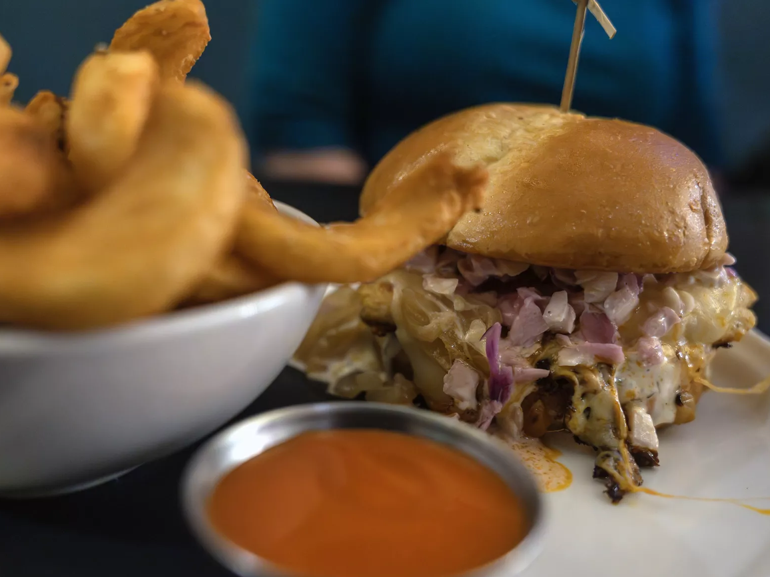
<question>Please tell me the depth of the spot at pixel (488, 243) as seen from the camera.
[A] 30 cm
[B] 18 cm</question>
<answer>A</answer>
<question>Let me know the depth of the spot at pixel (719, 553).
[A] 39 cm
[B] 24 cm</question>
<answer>B</answer>
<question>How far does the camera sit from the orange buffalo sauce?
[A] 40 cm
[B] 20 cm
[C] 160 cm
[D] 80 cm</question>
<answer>B</answer>
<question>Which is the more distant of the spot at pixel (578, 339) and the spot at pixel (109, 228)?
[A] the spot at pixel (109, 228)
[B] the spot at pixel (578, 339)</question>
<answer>B</answer>
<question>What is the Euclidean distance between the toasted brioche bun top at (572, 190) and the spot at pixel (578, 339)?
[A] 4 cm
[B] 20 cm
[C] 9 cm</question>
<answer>A</answer>
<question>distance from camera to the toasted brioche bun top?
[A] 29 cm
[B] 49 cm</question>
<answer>A</answer>
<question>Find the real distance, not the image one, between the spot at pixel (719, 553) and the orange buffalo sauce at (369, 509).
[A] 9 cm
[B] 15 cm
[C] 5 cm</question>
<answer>A</answer>
